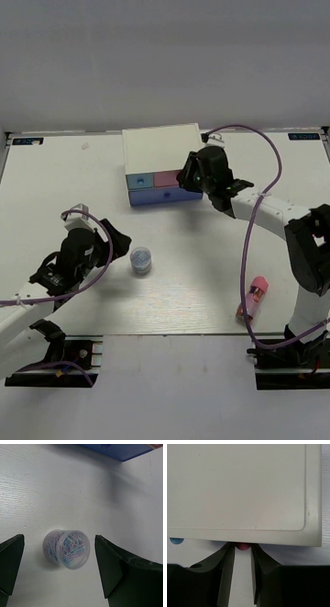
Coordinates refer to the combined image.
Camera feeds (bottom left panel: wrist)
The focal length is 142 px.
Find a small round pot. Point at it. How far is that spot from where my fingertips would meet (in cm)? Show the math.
Where the fingertips would meet: at (58, 538), depth ≈ 14.9 cm
Small round pot: at (66, 548), depth ≈ 20.8 cm
Forward = object depth - fingertip depth = 20.8 - 14.9 = 5.9 cm
Right of the fingertips ≈ 1.0 cm
Down from the fingertips ≈ 2.3 cm
Total distance = √(forward² + right² + down²) = √(5.9² + 1.0² + 2.3²) = 6.4 cm
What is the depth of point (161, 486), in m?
0.514
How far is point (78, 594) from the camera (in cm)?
27.9
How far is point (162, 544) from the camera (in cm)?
50.1
